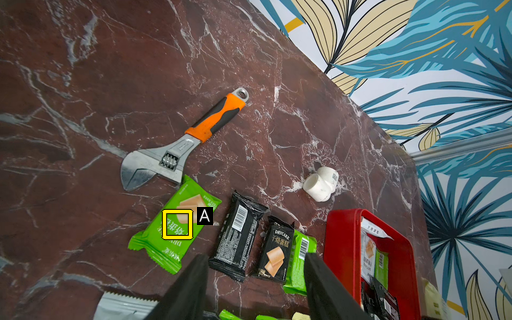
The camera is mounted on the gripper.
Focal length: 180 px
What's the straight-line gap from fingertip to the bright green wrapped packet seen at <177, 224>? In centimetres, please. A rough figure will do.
12cm.
